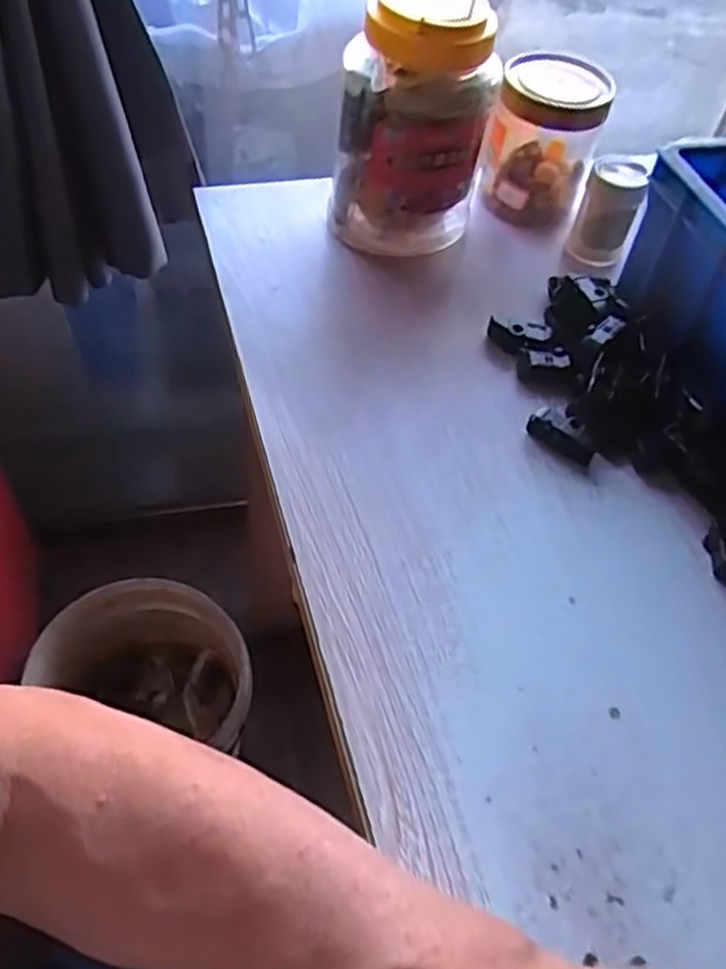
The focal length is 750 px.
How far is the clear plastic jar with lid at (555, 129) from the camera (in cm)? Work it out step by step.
Opposite edges: (567, 54), (521, 227)
Actual size: about 14.8 cm
Size in pixels = sqrt((567 - 521)^2 + (227 - 54)^2) = 179 px
Depth = focal length * actual size / size in pixels = 750 * 14.8 / 179 = 62.0 cm
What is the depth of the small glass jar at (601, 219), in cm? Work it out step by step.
Opposite edges: (628, 156), (589, 267)
Actual size: about 9.5 cm
Size in pixels = sqrt((628 - 589)^2 + (267 - 156)^2) = 118 px
Depth = focal length * actual size / size in pixels = 750 * 9.5 / 118 = 60.4 cm
